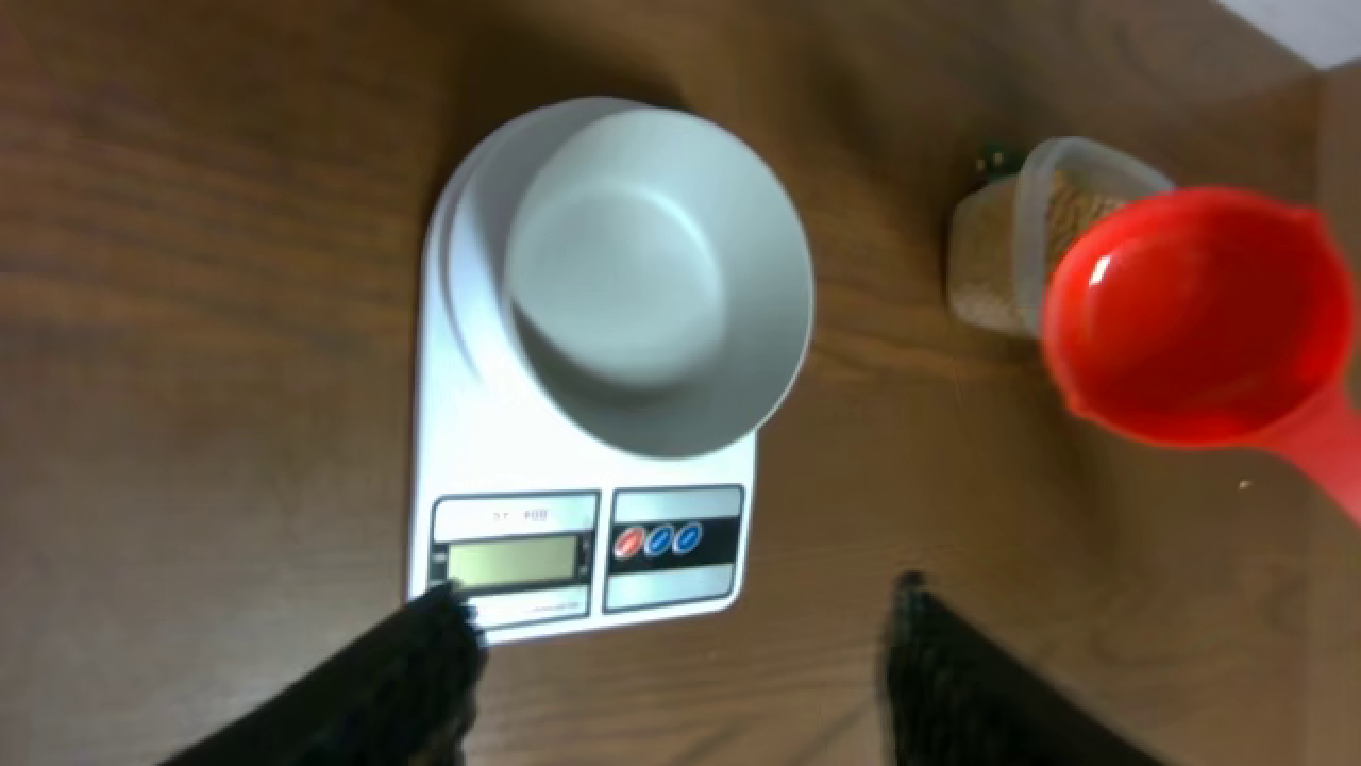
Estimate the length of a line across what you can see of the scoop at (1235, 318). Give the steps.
Real span ≈ 6.3 cm
Edges: (1188, 448), (1278, 202)
Span in pixels = √((1278 - 1188)² + (448 - 202)²) = 262 px
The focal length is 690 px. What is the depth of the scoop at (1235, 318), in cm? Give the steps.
Distance from the camera = focal length · real span / span in pixels = 690 · 6.3 / 262 = 16.6 cm
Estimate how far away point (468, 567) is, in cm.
26.6
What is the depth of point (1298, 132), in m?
0.707
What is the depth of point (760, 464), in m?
0.359
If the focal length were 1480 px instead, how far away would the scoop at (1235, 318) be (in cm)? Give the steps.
Distance from the camera = focal length · real span / span in pixels = 1480 · 6.3 / 262 = 35.6 cm
